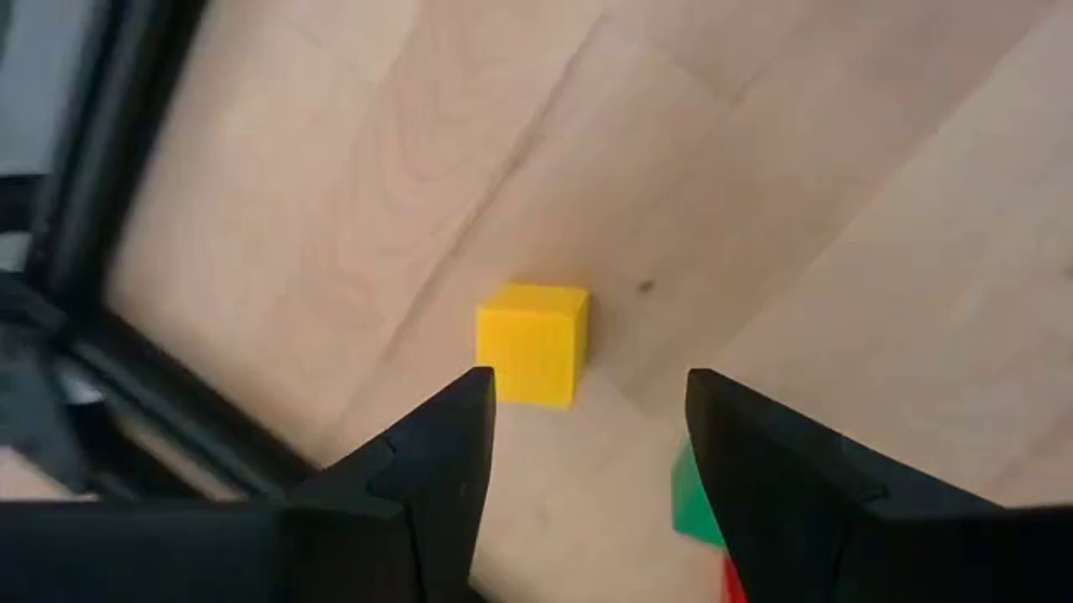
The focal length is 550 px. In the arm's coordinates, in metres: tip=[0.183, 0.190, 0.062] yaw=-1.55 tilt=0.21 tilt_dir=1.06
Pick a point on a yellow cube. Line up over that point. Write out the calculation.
Yellow cube: pixel (533, 317)
Where the gripper would land: (613, 313)
Error right in the image: about -0.020 m
Error up in the image: about 0.006 m
Image right, in the arm's axes = (cos(yaw), sin(yaw)) = (cos(-1.55), sin(-1.55)) = (0.021, -1.000)
Image up, in the arm's axes = (-sin(yaw), cos(yaw)) = (1.000, 0.021)
Move = error right * image right + error up * image up = -0.020 * (0.021, -1.000) + 0.006 * (1.000, 0.021) = (0.006, 0.020) m
New position = tip + move = (0.183, 0.190) + (0.006, 0.020) = (0.189, 0.210) m
Length of the move = sqrt(0.006^2 + 0.020^2) = 0.021 m
Already lined up (within 0.02 m)? 0.021 >= 0.02, so no
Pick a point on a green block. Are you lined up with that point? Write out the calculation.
Green block: pixel (694, 518)
Where the gripper would land: (613, 313)
Error right in the image: about 0.027 m
Error up in the image: about -0.055 m
Image right, in the arm's axes = (cos(yaw), sin(yaw)) = (cos(-1.55), sin(-1.55)) = (0.021, -1.000)
Image up, in the arm's axes = (-sin(yaw), cos(yaw)) = (1.000, 0.021)
Move = error right * image right + error up * image up = 0.027 * (0.021, -1.000) + (-0.055) * (1.000, 0.021) = (-0.054, -0.028) m
New position = tip + move = (0.183, 0.190) + (-0.054, -0.028) = (0.129, 0.162) m
Length of the move = sqrt((-0.054)^2 + (-0.028)^2) = 0.061 m
Lined up (within 0.02 m)? 0.061 >= 0.02, so no
